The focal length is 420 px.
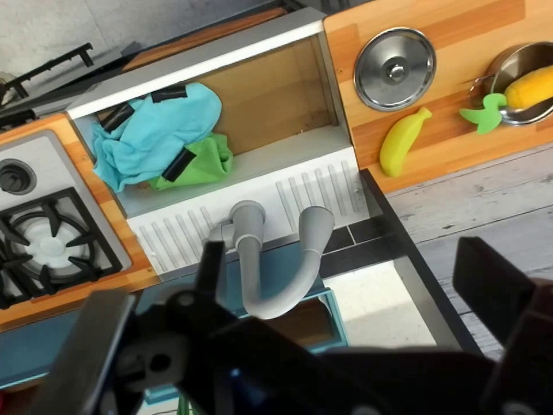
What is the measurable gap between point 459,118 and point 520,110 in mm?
69

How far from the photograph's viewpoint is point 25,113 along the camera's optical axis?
56.7cm

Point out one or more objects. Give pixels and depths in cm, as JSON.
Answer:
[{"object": "white toy sink", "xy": [282, 86], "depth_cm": 59.8}]

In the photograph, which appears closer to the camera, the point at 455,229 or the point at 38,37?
the point at 455,229

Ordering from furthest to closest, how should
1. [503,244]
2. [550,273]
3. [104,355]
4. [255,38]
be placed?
[255,38] > [503,244] > [550,273] > [104,355]

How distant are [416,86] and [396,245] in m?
0.20

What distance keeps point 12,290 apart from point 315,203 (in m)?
0.45

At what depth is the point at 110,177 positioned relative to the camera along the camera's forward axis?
22.13 inches

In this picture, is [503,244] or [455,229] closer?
[503,244]

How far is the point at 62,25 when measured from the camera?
0.97 metres

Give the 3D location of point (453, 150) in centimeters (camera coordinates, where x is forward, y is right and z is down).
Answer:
(55.9, 23.2, -7.5)

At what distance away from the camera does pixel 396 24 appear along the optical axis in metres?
0.48

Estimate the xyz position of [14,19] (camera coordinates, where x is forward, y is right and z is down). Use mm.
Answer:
(958, -599, -430)

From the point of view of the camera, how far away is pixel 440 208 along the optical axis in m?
0.52

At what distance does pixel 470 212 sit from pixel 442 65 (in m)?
0.18

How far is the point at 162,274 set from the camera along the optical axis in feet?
2.07

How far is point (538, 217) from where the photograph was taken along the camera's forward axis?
1.515ft

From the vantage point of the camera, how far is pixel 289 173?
563 mm
